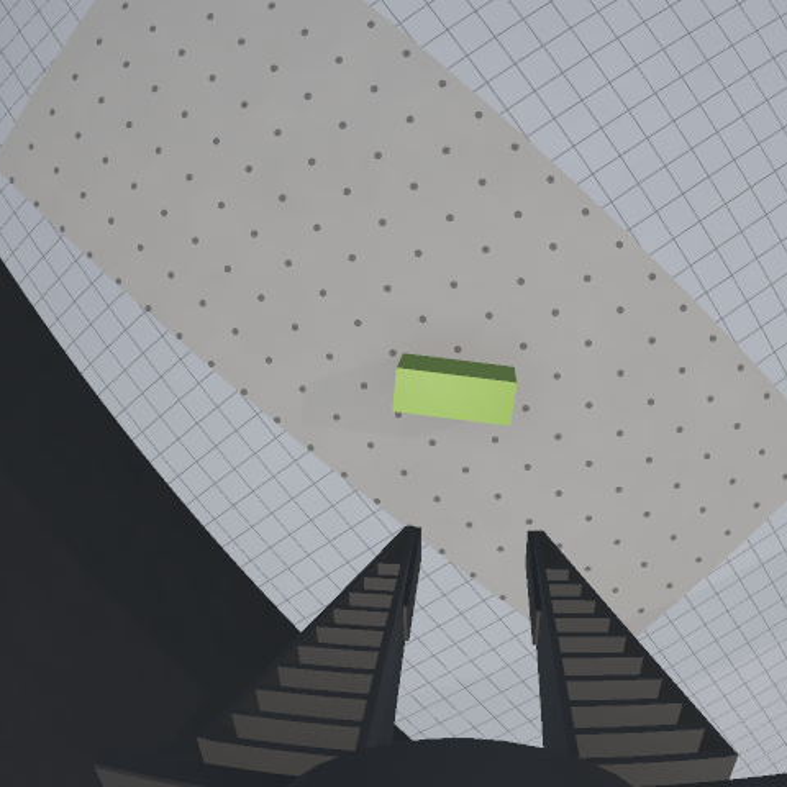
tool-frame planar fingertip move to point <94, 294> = Left by 12 inches and up by 1 inch
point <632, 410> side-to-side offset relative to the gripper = Right by 4 inches
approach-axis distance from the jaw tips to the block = 11 inches
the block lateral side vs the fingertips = Left
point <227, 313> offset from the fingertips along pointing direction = 12 inches
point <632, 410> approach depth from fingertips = 12 inches
